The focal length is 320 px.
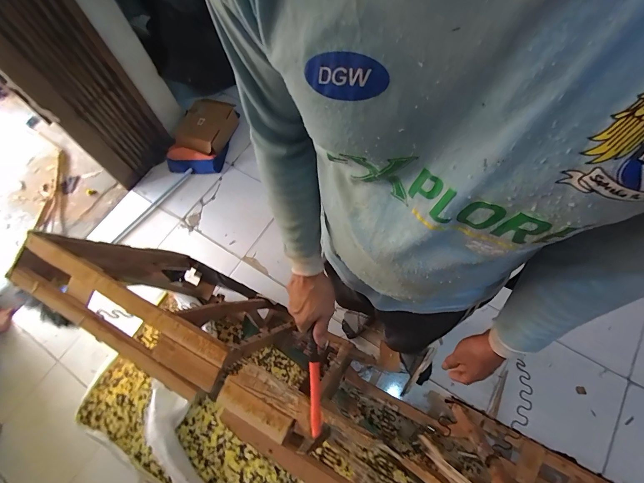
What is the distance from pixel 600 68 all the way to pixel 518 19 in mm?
43

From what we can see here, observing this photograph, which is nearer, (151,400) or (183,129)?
(151,400)

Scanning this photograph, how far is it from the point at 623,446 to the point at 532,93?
1514 mm

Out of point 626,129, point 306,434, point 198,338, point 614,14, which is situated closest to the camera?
point 614,14

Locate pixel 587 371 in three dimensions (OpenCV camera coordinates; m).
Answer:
(1.001, 0.489, 1.193)

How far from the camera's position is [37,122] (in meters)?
1.84

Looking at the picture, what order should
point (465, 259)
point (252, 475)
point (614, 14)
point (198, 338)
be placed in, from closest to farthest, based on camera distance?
point (614, 14), point (465, 259), point (198, 338), point (252, 475)

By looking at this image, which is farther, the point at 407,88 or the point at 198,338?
the point at 198,338

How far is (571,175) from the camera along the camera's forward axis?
18.4 centimetres

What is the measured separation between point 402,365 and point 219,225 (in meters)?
1.03

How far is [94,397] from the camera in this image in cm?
110.1

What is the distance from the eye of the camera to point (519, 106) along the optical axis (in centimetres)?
17.3

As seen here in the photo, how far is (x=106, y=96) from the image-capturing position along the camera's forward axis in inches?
52.45

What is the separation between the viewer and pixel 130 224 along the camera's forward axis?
1499mm

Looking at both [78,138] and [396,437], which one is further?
[78,138]

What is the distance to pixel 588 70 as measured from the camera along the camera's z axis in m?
0.15

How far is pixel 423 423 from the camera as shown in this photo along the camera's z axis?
1.03 meters

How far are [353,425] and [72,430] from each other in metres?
1.48

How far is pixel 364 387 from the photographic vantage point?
1.10m

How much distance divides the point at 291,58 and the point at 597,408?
5.046 ft

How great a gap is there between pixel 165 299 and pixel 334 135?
1235 mm

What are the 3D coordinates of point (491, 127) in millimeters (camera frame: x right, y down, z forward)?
(102, -69, 190)

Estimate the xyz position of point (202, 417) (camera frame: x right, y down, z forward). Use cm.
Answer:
(-39.9, 58.8, 105.6)
